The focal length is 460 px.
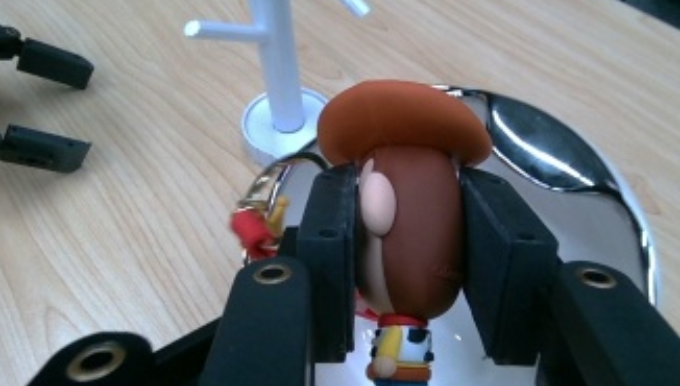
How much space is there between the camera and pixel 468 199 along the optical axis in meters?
0.09

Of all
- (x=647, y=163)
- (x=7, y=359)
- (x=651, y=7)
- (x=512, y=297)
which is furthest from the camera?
(x=651, y=7)

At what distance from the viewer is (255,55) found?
34.3 cm

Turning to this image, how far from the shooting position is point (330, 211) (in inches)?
3.21

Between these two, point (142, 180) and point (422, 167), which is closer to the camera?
point (422, 167)

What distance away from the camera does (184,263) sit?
0.820ft

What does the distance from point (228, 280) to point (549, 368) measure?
7.77 inches

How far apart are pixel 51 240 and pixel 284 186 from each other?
0.560 ft

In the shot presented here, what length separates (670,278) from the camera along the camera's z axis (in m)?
0.23

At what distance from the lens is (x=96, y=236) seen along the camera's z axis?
0.861 ft

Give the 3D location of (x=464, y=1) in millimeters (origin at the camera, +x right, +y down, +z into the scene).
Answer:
(104, -160, 370)

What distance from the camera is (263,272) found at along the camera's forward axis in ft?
0.24

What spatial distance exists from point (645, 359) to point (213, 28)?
0.19 meters

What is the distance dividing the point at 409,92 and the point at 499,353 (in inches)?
1.96

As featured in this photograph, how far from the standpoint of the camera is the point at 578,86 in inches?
12.21

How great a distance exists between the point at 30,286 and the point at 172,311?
79 mm

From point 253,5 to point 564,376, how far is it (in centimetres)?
20.0

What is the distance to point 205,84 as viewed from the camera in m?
0.33

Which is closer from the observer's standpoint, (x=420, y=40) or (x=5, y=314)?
(x=5, y=314)

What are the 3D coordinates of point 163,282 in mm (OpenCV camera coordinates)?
(-92, 47, 245)

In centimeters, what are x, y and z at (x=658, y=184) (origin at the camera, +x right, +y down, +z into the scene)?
(19.3, -0.5, 26.2)

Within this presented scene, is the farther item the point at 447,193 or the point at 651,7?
the point at 651,7

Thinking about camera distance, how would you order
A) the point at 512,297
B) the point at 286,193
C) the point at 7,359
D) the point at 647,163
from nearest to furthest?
the point at 512,297 → the point at 286,193 → the point at 7,359 → the point at 647,163
